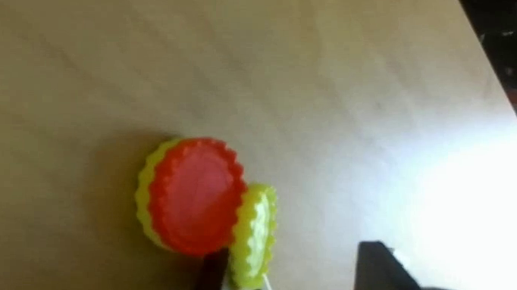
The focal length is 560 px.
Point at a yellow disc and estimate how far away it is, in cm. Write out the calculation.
Pixel: (254, 235)
Edge pixels: (243, 289), (263, 184)
Apparent size = √((263 − 243)² + (289 − 184)²) = 107 px
True size ≈ 3.0 cm
Distance = focal length × true size ÷ apparent size = 560 × 3.0 ÷ 107 = 15.7 cm
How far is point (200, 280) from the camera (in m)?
0.15
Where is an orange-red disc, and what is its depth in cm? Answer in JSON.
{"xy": [198, 197], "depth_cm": 14.2}
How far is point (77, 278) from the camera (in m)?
0.13
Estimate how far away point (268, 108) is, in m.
0.17
